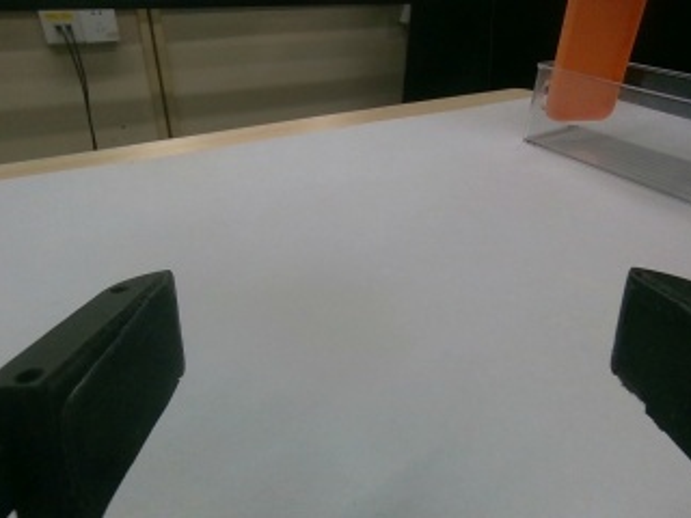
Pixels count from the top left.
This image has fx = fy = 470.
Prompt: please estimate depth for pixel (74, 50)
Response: 120.0 cm

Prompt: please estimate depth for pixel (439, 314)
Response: 23.9 cm

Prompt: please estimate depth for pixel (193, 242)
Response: 28.3 cm

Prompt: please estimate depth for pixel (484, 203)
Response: 34.4 cm

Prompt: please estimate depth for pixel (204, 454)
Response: 16.8 cm

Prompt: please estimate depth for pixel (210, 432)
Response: 17.6 cm

